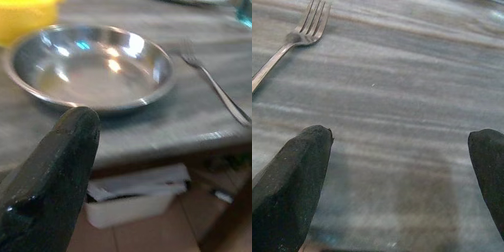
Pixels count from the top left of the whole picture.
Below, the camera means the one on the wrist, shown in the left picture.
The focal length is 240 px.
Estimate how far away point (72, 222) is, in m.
0.075
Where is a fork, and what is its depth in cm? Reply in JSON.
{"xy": [215, 87], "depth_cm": 29.6}
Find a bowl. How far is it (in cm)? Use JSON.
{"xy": [91, 65], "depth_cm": 27.2}
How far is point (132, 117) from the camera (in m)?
0.225
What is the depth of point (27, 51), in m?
0.236
